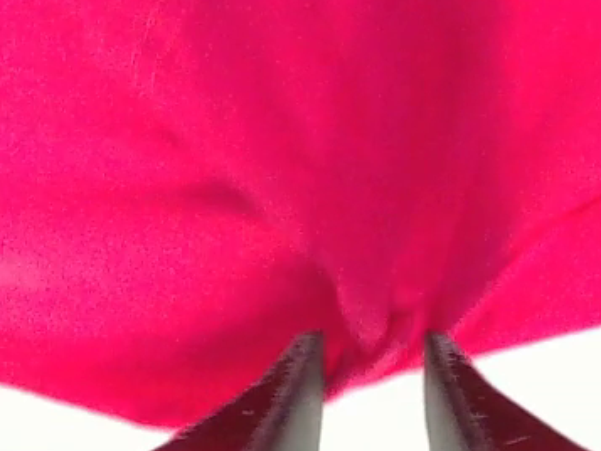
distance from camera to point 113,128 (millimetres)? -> Around 178 mm.
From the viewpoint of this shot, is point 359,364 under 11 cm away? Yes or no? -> No.
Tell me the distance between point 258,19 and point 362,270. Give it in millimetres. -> Around 65 mm.
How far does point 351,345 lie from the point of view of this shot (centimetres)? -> Around 17.9 cm.
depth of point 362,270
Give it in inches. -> Around 6.6 in.
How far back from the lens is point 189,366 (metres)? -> Around 0.195 m.
